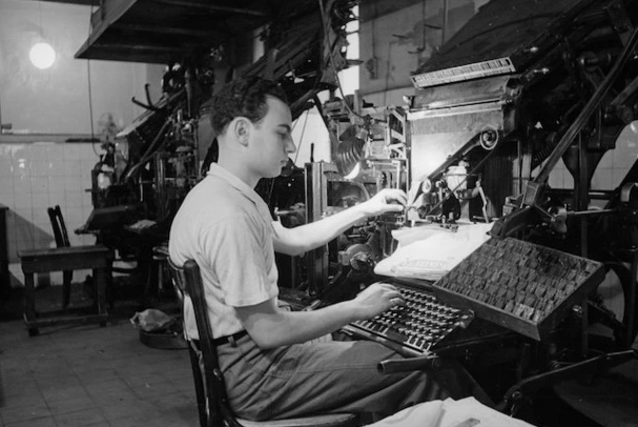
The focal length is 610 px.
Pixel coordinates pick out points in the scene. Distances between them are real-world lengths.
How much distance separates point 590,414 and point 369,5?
150 inches

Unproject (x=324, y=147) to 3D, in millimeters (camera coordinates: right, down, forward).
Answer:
(47, -579, 5409)

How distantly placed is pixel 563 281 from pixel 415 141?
1.09m

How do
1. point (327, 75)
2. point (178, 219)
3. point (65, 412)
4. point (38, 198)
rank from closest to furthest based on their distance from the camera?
point (178, 219)
point (65, 412)
point (327, 75)
point (38, 198)

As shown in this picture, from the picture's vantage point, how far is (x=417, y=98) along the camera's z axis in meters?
2.79

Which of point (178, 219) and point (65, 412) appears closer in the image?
point (178, 219)

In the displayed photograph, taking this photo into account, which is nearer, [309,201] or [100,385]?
[309,201]

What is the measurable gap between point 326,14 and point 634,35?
1.93 m

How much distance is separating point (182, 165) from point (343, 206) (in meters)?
2.60

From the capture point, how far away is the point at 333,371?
6.12 feet

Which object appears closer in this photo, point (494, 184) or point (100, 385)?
point (494, 184)

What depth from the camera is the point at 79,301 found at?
6.75 meters

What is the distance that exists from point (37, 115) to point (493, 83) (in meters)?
6.81

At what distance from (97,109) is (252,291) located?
7024 mm

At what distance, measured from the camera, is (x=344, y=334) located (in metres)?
2.30

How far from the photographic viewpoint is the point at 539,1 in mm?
2724

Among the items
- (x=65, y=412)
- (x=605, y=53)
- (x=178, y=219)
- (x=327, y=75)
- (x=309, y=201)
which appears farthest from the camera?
(x=327, y=75)

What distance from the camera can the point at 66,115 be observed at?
25.9 ft

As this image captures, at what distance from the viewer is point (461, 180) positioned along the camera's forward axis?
99.2 inches

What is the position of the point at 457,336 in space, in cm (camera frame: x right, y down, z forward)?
(42, 38, 187)

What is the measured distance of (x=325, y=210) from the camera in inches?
114

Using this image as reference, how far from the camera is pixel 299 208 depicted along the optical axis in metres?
3.51

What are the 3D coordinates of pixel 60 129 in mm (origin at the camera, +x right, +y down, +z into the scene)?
(-3303, -1067, 7903)
